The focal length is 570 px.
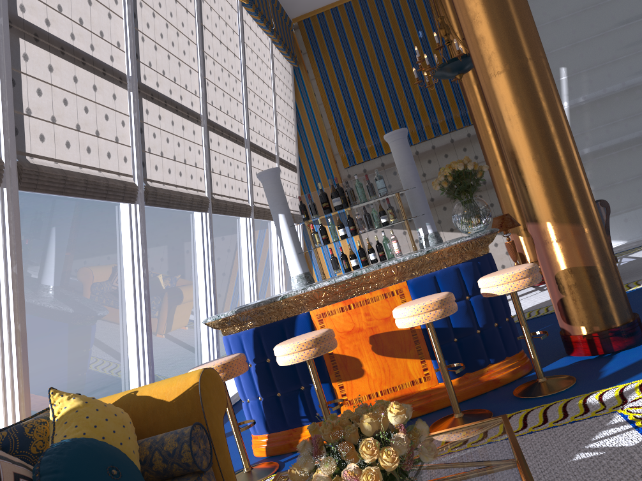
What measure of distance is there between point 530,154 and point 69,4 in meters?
3.44

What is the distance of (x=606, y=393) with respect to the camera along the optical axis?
3.11 metres

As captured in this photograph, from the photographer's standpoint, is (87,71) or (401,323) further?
(87,71)

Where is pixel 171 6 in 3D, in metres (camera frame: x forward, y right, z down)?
(5.73, -1.50, -2.35)

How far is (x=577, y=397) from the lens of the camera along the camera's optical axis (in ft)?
10.5

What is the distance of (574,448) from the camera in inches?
101

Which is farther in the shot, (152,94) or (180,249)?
(180,249)

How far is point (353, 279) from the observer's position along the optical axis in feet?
12.6

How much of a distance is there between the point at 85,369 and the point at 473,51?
2261 centimetres

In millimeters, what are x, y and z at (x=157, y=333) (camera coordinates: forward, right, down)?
(25453, -7281, 4152)

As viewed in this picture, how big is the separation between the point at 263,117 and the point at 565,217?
5.71 meters

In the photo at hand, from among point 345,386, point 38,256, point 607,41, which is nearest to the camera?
point 345,386

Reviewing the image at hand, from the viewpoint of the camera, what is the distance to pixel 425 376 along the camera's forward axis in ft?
12.7

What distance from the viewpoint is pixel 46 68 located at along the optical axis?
380cm

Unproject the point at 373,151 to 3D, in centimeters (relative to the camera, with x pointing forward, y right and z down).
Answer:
(1043, 96, -164)

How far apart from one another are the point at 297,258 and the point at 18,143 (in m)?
2.48

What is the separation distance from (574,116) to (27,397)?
9.27m

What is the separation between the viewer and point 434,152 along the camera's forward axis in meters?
10.3

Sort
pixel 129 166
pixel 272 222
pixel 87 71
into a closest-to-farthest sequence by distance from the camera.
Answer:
pixel 87 71
pixel 129 166
pixel 272 222

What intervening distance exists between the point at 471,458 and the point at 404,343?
0.84 m

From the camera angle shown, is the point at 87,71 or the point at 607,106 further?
the point at 607,106

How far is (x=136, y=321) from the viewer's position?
4.81 m

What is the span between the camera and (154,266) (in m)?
26.0
